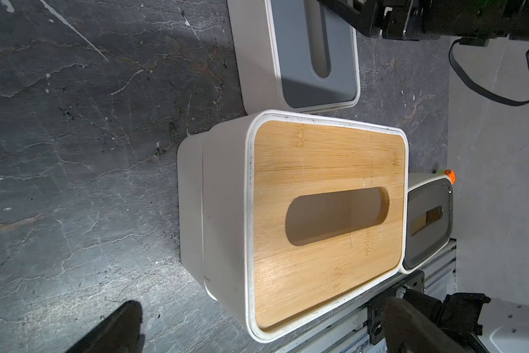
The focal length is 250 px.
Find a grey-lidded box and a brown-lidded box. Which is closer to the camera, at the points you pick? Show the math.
Grey-lidded box: pixel (298, 39), depth ≈ 22.3 cm
Brown-lidded box: pixel (332, 268), depth ≈ 17.4 cm
Comparison: 17.4 < 22.3
Answer: brown-lidded box
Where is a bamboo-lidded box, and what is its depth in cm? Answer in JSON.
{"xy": [325, 163], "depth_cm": 16.4}
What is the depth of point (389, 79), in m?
0.43
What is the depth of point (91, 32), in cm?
18.3
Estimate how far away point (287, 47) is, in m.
0.22
